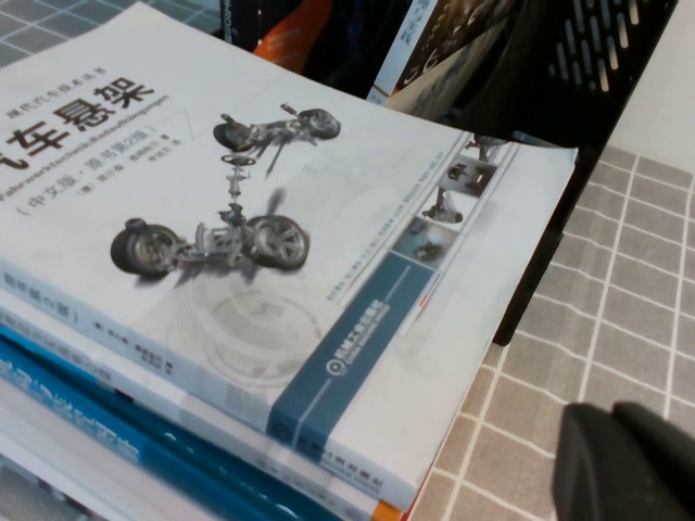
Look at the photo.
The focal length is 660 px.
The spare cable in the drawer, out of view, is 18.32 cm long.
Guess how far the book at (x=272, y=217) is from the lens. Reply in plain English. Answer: The camera's distance to the book at (x=272, y=217) comes out to 11.0 inches.
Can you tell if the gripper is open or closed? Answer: Only a dark, blurry part shows at the bottom right corner, so it's not clear whether the gripper is open or closed.
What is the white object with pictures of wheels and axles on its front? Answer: A book with Chinese text on its cover
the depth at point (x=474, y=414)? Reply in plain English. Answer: In this image, the depth of point (x=474, y=414) is roughly 14.5 inches.
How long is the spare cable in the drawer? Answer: 18.32 cm
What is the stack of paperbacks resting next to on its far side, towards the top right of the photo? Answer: A black holder with slots in it
